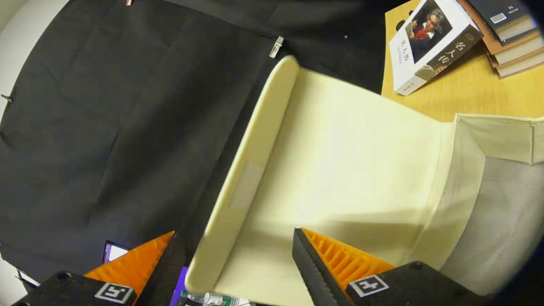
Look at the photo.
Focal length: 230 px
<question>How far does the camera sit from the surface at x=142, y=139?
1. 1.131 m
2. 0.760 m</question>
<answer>2</answer>
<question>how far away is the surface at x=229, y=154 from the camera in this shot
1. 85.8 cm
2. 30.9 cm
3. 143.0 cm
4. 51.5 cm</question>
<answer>1</answer>
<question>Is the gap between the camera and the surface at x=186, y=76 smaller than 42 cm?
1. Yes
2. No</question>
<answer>2</answer>
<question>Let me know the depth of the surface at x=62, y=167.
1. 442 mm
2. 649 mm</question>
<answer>2</answer>
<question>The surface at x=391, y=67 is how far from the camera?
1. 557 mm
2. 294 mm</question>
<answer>1</answer>
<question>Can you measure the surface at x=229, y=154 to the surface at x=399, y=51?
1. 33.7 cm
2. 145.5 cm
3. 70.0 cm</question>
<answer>3</answer>
